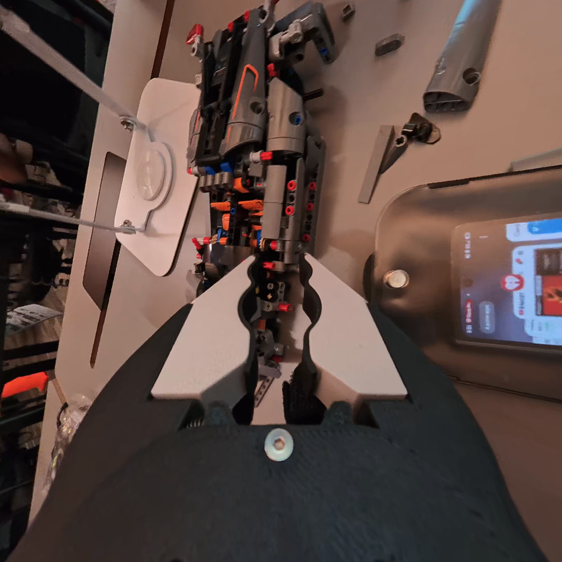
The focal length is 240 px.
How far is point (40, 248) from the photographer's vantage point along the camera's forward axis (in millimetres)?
1558

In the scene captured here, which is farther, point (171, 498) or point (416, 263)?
point (416, 263)

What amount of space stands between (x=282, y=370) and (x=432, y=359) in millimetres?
119

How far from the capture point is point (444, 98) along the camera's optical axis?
0.445ft

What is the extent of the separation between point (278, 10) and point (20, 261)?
2057 millimetres

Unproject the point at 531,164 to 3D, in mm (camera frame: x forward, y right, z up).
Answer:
(122, 129, 60)

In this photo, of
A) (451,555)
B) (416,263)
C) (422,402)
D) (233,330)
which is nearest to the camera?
(451,555)

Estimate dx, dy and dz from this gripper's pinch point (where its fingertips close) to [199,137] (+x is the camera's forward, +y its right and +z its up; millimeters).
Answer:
(19, -59, 89)

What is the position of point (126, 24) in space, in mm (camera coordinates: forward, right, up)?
(350, -229, 381)

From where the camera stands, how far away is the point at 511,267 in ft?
0.38

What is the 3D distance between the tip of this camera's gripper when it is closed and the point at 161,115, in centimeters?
28.8

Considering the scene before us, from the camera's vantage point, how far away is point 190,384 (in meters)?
0.07

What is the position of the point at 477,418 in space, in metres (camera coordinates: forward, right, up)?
(0.138, 0.114, -0.080)

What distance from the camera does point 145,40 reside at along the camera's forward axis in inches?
12.76

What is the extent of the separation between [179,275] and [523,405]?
1.021 feet

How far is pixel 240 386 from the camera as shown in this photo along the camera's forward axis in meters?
0.07

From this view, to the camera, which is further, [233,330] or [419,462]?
[233,330]

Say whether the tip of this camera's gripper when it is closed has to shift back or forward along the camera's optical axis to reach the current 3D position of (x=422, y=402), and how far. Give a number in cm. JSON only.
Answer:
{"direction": "back", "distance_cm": 9.1}

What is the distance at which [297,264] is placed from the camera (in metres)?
0.18

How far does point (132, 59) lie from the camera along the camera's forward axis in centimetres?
34.4

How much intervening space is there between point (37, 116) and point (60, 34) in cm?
26.2

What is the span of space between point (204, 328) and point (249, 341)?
1.7 centimetres

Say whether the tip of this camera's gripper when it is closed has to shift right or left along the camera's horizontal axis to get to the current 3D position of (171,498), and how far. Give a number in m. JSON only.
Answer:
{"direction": "left", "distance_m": 0.020}

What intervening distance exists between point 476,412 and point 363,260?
0.11 meters

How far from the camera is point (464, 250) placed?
4.96 inches

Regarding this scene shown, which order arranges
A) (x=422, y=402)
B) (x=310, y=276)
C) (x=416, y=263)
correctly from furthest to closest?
(x=416, y=263) → (x=310, y=276) → (x=422, y=402)

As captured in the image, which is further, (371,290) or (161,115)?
(161,115)
